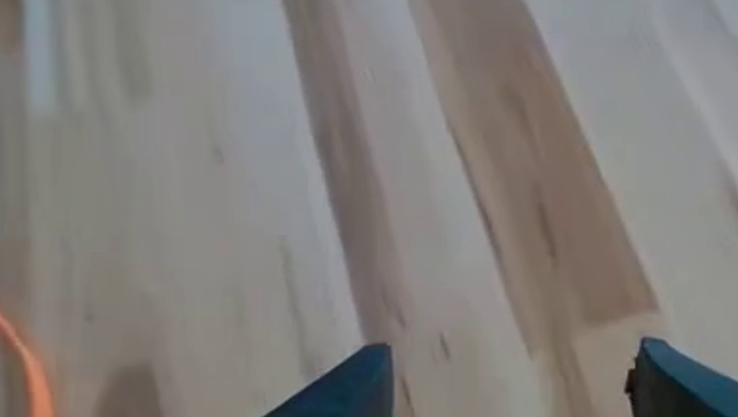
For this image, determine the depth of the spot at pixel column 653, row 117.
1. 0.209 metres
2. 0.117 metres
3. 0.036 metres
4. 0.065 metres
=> 1.
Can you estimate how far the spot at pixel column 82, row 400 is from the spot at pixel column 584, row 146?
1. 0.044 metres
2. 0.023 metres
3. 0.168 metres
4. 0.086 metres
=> 3.
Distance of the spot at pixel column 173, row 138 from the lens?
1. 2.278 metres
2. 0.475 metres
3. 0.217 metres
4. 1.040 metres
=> 3.
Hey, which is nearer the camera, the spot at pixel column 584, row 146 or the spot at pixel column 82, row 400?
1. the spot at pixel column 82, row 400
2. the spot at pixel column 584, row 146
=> 1.
